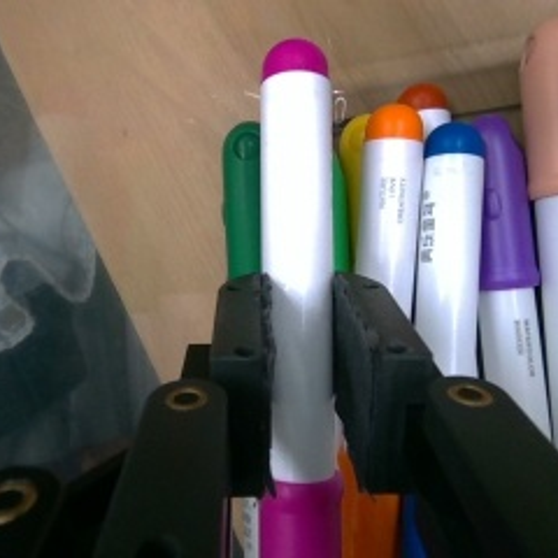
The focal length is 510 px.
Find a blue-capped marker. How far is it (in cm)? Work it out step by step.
Position in the image: (447, 263)
Opposite edges: (419, 248), (477, 250)
Apparent span = sqrt((477 - 419)**2 + (250 - 248)**2) = 58 px
Actual span ~ 1.4 cm
Depth = focal length * actual span / apparent span = 510 * 1.4 / 58 = 12.3 cm
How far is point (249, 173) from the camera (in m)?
0.139
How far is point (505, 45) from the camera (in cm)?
15.1
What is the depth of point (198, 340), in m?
0.178
